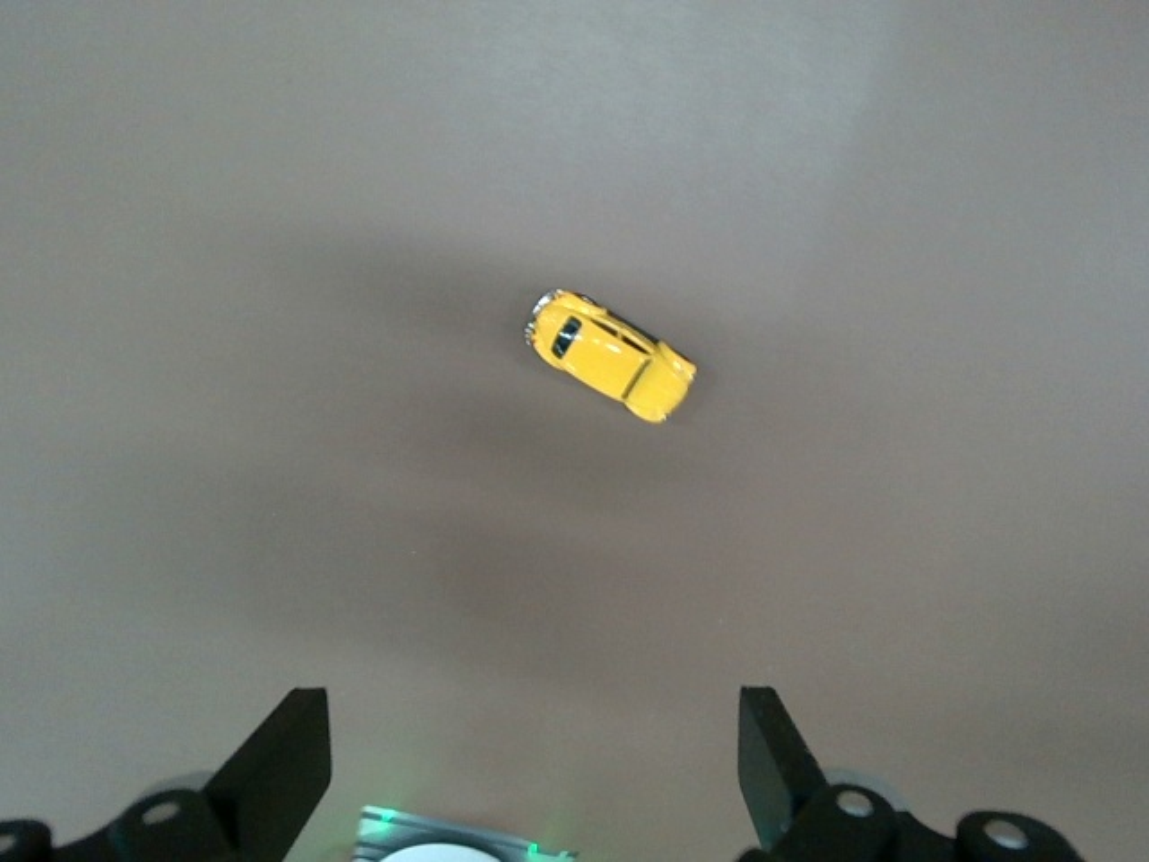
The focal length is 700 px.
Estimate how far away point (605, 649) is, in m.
0.537
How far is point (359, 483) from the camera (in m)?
0.487
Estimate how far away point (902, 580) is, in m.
0.512
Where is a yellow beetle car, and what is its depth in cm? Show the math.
Location: (580, 340)
Endpoints: (534, 310), (682, 398)
Apparent span = √((682 - 534)² + (398 - 310)²) = 172 px
Real span ≈ 10.7 cm
Depth = focal length · real span / apparent span = 700 · 10.7 / 172 = 43.5 cm
